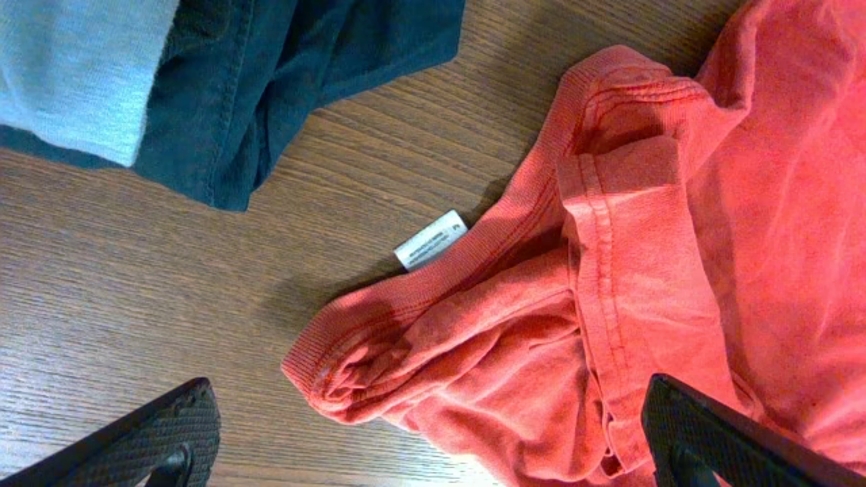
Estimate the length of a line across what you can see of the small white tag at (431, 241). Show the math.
Physical size: about 3.2 cm
Endpoints: (402, 262), (461, 221)
Size in pixels = sqrt((461 - 402)^2 + (262 - 221)^2) = 72 px
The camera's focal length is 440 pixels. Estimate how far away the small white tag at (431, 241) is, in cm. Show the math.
Distance = focal length * physical size / size in pixels = 440 * 3.2 / 72 = 19.6 cm
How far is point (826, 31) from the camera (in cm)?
20.2
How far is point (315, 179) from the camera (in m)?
0.183
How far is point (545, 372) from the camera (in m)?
0.213
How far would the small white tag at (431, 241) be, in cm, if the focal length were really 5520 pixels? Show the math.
Distance = focal length * physical size / size in pixels = 5520 * 3.2 / 72 = 245.3 cm
